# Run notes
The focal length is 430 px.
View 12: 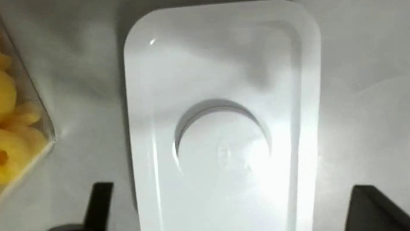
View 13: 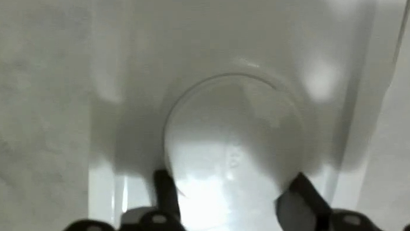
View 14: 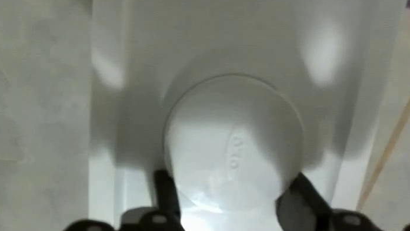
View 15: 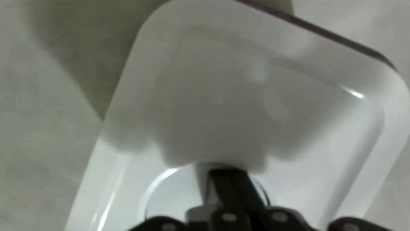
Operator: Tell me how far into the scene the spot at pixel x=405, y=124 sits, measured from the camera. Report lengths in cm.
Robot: ~18.1 cm
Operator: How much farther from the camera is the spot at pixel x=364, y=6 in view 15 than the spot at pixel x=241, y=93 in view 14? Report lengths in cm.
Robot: 13.1 cm
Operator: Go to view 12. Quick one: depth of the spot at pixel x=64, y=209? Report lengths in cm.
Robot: ~30.3 cm
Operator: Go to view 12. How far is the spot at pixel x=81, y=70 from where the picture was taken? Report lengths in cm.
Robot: ~27.4 cm
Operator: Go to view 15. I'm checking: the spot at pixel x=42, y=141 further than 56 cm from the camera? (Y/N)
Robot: N
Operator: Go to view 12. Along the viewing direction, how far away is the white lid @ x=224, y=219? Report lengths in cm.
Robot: ~30.0 cm
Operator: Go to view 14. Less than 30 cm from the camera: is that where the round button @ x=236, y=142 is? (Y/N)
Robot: Y
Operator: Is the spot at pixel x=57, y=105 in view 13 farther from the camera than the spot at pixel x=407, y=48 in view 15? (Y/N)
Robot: Y
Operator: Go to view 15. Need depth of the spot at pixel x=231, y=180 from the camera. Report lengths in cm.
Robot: ~15.9 cm
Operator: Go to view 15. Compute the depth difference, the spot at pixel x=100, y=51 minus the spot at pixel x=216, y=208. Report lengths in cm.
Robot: ~17.8 cm
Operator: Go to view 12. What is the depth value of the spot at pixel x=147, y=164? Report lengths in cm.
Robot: ~28.0 cm
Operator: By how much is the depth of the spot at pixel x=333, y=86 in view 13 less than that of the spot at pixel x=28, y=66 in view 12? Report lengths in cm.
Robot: 8.1 cm
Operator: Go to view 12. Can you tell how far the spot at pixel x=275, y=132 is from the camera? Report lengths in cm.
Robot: ~28.8 cm
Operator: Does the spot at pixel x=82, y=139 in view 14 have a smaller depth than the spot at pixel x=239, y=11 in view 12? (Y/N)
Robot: N
